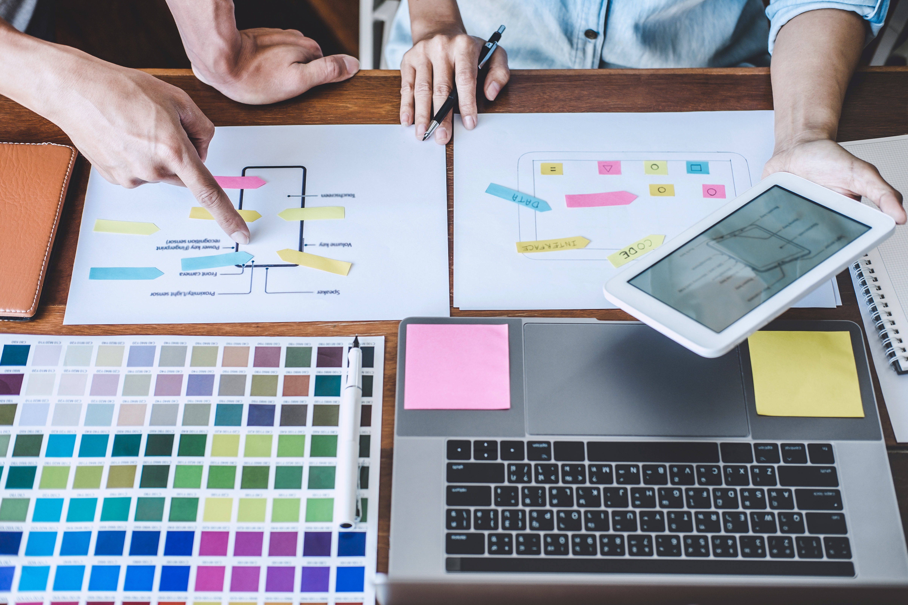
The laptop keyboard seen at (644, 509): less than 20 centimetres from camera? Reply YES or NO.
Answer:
NO.
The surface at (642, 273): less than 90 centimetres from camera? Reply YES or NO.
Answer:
YES.
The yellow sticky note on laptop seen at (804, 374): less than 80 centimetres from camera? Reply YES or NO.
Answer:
YES.
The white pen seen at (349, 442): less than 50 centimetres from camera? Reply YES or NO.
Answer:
YES.
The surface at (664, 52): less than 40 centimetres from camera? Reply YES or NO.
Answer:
NO.
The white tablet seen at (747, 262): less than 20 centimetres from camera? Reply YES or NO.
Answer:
NO.
